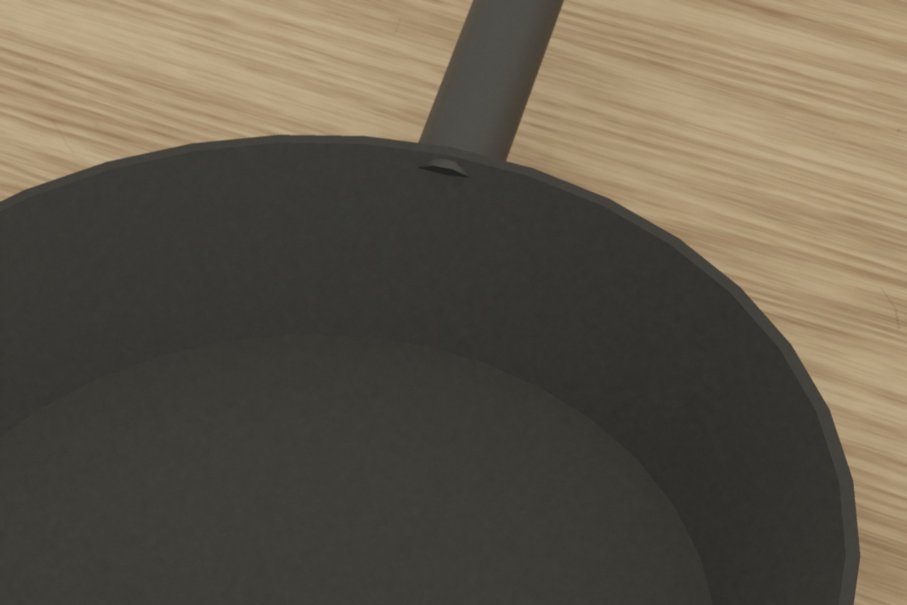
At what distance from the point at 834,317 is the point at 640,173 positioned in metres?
0.070

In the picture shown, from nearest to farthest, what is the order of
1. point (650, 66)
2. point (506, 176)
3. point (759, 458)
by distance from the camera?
1. point (759, 458)
2. point (506, 176)
3. point (650, 66)

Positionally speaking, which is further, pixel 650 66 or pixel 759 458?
pixel 650 66

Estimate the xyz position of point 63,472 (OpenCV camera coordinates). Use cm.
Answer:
(-9.1, 3.9, 63.9)

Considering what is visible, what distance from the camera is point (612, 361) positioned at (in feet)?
2.116

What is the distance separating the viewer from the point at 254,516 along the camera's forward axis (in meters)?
0.629

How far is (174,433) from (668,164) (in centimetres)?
15.7

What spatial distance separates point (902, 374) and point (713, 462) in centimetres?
6.9

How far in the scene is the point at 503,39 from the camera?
0.678 meters

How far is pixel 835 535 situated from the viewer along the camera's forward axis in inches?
22.52

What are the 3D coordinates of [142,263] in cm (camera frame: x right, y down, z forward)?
(-7.5, -0.9, 66.1)

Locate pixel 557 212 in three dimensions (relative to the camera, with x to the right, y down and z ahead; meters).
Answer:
(0.024, -0.021, 0.648)

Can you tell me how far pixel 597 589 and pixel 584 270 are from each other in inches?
3.13

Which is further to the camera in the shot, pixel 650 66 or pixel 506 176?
pixel 650 66

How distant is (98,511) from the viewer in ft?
2.069

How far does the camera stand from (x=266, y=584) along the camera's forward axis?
0.614m

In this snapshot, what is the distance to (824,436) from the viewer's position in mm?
589

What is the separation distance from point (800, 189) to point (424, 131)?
0.353 feet

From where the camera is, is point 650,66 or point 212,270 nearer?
point 212,270

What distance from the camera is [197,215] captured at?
26.05 inches

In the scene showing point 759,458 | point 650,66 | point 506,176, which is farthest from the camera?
point 650,66

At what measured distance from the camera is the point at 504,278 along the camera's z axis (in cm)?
65.8

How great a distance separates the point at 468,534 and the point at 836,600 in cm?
10.0
